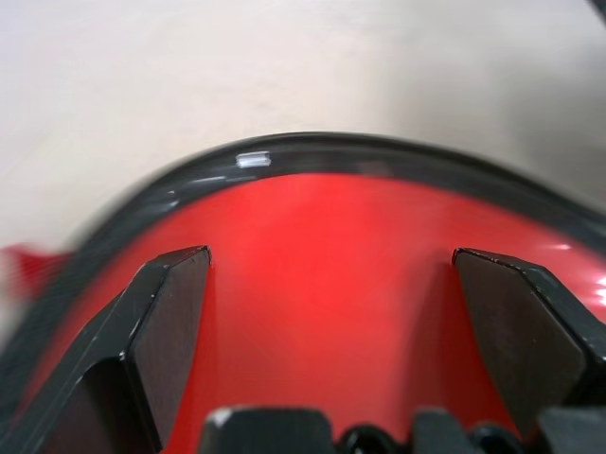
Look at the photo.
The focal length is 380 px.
How far back from the lens is the spot at pixel <218, 340>?
A. 2.0 inches
B. 3.8 inches
C. 1.1 inches
D. 6.9 inches
B
Please tell me the depth of the spot at pixel <65, 277> as seen from the camera.
A. 7.2 inches
B. 3.9 inches
B
1.1 inches — is the spot at pixel <169, 392> closer than that to the camera?
A. Yes
B. No
B
Tell me if the spot at pixel <290, 137> is farther away than the spot at pixel <521, 290>.
A. Yes
B. No
A
Measure how far the spot at pixel <65, 277> and the spot at pixel <290, 137> are from each other.
A. 2.1 inches
B. 8.3 inches
C. 5.3 inches
D. 3.3 inches
D
How far does the spot at pixel <299, 308> lie from the point of view of this shot?
A. 7.5 inches
B. 3.9 inches
C. 14.6 inches
D. 2.0 inches
B
please estimate depth for the spot at pixel <376, 319>
A. 3.9 inches
B. 6.6 inches
C. 1.4 inches
D. 2.3 inches
A
